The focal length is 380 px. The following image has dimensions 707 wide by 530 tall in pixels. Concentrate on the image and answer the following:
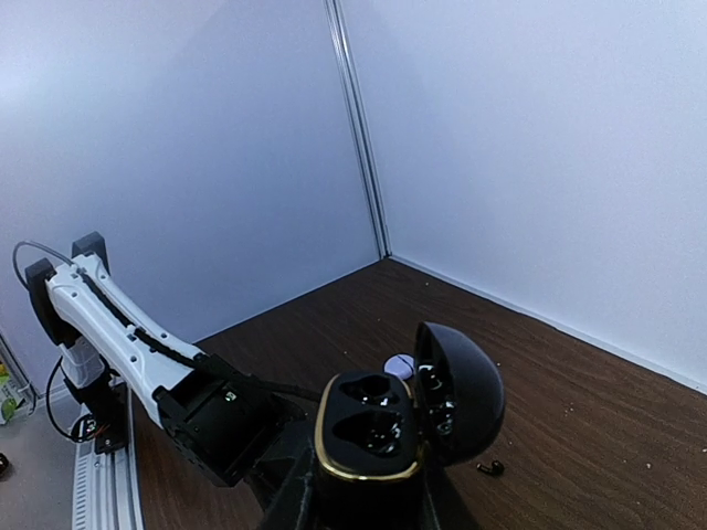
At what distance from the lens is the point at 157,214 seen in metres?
0.729

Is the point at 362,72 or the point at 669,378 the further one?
the point at 362,72

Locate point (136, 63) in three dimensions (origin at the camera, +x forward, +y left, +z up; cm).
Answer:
(61.4, 46.7, 41.9)

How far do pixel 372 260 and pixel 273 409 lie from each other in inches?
31.78

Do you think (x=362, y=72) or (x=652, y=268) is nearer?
(x=652, y=268)

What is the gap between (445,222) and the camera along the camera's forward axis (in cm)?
79.7

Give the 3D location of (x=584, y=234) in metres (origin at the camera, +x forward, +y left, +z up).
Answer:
(0.510, -0.351, 0.044)

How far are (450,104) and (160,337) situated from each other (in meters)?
0.620

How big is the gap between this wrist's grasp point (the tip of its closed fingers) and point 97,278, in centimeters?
30.2

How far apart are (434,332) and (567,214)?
54.0 centimetres

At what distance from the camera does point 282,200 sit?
875 millimetres

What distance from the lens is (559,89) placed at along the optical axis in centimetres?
45.4

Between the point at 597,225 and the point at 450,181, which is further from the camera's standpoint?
the point at 450,181

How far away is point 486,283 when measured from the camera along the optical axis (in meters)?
0.749

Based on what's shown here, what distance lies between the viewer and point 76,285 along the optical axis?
0.266 m

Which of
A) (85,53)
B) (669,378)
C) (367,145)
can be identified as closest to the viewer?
(669,378)

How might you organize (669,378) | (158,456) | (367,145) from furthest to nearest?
(367,145) → (158,456) → (669,378)

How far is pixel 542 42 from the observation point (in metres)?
0.439

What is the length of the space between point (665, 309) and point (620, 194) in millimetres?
182

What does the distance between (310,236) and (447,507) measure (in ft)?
2.939

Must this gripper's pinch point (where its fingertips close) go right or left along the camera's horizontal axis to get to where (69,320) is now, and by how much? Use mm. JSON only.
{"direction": "left", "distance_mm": 271}

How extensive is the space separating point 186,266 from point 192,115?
13.29 inches

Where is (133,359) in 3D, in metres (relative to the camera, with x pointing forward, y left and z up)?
(0.248, 0.175, -0.075)

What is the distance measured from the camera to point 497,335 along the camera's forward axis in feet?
1.996

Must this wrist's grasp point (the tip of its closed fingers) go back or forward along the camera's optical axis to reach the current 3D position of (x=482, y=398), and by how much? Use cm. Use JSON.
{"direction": "back", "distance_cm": 1.8}

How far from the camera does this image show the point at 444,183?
0.752 meters

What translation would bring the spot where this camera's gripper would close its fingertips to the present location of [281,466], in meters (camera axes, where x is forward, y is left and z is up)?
(0.118, 0.051, -0.074)
